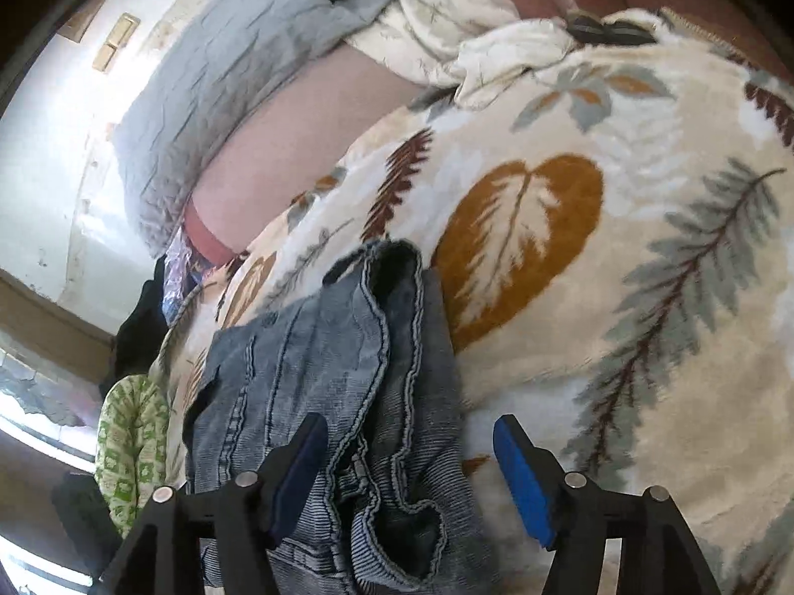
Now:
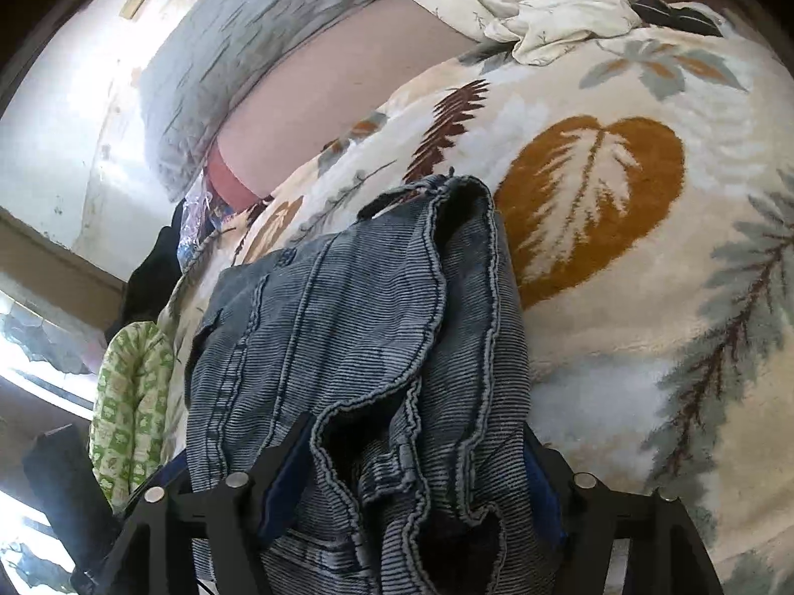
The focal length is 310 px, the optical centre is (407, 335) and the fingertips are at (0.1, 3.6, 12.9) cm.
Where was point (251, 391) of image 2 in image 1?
[250, 426]
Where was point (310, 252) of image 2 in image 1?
[287, 314]
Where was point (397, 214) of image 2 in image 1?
[350, 278]
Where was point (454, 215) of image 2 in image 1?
[388, 279]
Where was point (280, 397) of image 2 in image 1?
[268, 426]
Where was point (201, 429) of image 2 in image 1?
[213, 460]
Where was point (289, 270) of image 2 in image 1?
[272, 329]
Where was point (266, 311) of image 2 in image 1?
[258, 364]
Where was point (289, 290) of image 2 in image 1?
[273, 345]
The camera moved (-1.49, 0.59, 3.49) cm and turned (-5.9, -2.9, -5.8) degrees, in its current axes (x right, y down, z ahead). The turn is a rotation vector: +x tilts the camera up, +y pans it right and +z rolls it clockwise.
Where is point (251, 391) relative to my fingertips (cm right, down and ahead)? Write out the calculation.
In image 1: (250, 426)
Lens distortion: too large to triangulate
Depth: about 12.0 cm
Right of the camera: about -6.7 cm
Down from the camera: about 2.4 cm
From the fingertips = (right, down, depth) - fingertips = (-6.7, 2.4, 12.0) - (0.1, 3.6, 12.9) = (-6.8, -1.2, -0.9) cm
Would closing now pinch that exact spot? no
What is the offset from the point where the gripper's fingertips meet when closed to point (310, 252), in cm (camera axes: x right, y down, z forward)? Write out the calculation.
In image 1: (287, 314)
Lens distortion: too large to triangulate
Depth: about 15.3 cm
Right of the camera: about -5.1 cm
Down from the camera: about -4.4 cm
From the fingertips = (right, down, depth) - fingertips = (-5.1, -4.4, 15.3) - (0.1, 3.6, 12.9) = (-5.2, -8.0, 2.4) cm
Would closing now pinch that exact spot? no
